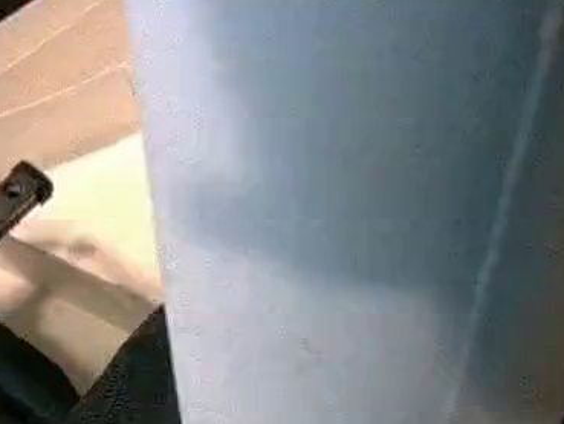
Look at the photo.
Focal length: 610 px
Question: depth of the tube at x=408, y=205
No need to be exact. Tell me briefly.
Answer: Estimated at 0.04 meters.

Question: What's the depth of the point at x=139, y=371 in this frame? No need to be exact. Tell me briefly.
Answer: 0.08 meters from the camera.

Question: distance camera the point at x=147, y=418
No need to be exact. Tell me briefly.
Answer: Approximately 0.07 meters.

